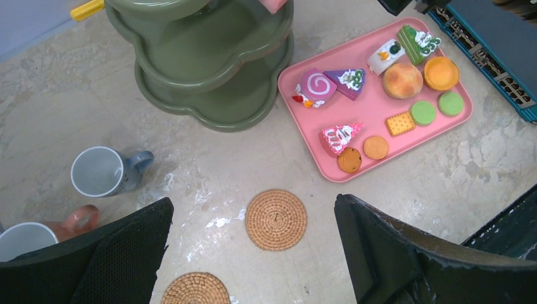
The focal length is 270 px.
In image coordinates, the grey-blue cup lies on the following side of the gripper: left.
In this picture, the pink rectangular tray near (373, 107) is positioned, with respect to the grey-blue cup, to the right.
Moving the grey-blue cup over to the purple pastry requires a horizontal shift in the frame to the right.
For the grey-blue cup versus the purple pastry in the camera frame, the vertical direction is down.
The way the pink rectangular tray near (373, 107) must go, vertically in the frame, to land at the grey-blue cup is down.
